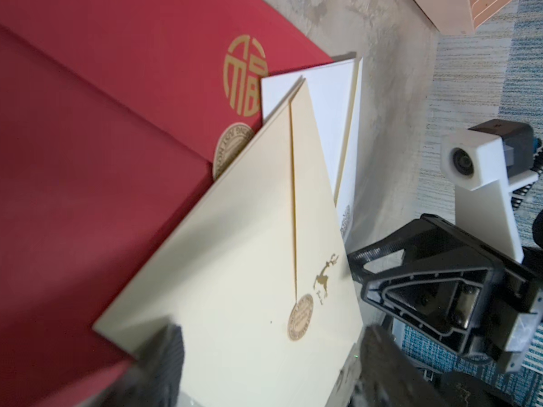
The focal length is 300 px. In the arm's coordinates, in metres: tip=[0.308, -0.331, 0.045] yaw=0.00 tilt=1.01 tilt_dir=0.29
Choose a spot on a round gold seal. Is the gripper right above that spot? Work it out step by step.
Round gold seal: pixel (300, 315)
Where the gripper would land: (214, 307)
Gap right in the image ≈ 0.065 m
Gap up in the image ≈ -0.046 m
Image right, in the arm's axes = (cos(yaw), sin(yaw)) = (cos(0.00), sin(0.00)) = (1.000, 0.000)
Image up, in the arm's axes = (-sin(yaw), cos(yaw)) = (0.000, 1.000)
Move = gap right × image right + gap up × image up = 0.065 × (1.000, 0.000) + (-0.046) × (0.000, 1.000) = (0.065, -0.046) m
Goal = tip + move = (0.308, -0.331) + (0.065, -0.046) = (0.373, -0.377) m
Distance to move = √(0.065² + (-0.046)²) = 0.080 m
Lined up (within 0.02 m)? 0.080 ≥ 0.02, so no
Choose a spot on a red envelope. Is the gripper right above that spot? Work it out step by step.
Red envelope: pixel (65, 55)
Where the gripper would land: (214, 307)
Gap right in the image ≈ -0.038 m
Gap up in the image ≈ 0.077 m
Image right, in the arm's axes = (cos(yaw), sin(yaw)) = (cos(0.00), sin(0.00)) = (1.000, 0.000)
Image up, in the arm's axes = (-sin(yaw), cos(yaw)) = (0.000, 1.000)
Move = gap right × image right + gap up × image up = -0.038 × (1.000, 0.000) + 0.077 × (0.000, 1.000) = (-0.038, 0.077) m
Goal = tip + move = (0.308, -0.331) + (-0.038, 0.077) = (0.270, -0.254) m
Distance to move = √((-0.038)² + 0.077²) = 0.086 m
Lined up (within 0.02 m)? 0.086 ≥ 0.02, so no
